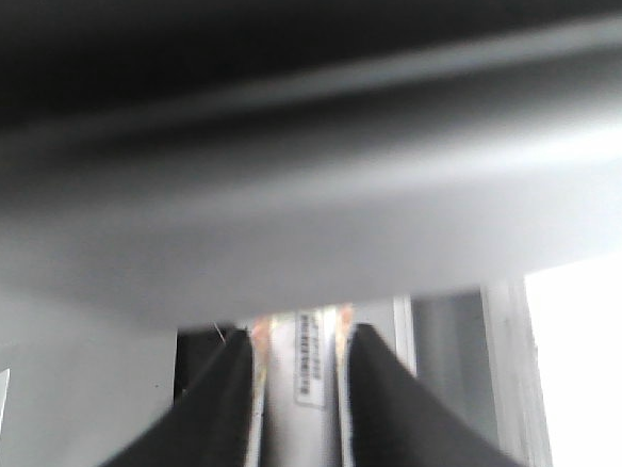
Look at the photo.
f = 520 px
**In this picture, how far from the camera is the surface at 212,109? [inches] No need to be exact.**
2 inches.

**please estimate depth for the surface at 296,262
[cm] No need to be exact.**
6 centimeters, roughly.

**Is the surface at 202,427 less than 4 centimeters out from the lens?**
no

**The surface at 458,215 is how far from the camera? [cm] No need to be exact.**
I'd estimate 5 centimeters.

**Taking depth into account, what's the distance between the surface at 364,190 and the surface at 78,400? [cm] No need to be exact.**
Around 64 centimeters.

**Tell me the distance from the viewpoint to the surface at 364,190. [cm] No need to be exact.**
Its depth is about 5 centimeters.

